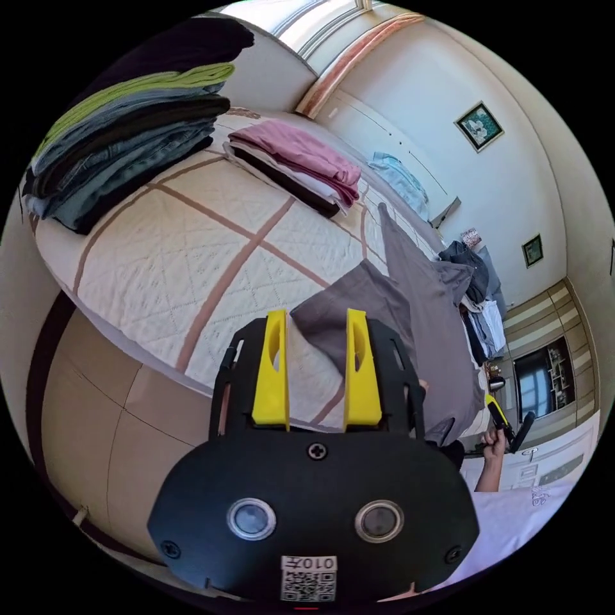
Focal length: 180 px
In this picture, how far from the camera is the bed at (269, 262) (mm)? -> About 222 millimeters.
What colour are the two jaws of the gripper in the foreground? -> Yellow
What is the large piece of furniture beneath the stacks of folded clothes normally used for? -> Sleeping or resting
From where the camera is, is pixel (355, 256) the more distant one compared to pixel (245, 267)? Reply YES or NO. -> YES.
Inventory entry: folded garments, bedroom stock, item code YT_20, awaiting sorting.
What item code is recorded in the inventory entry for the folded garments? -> YT_20
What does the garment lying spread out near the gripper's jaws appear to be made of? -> Fabric
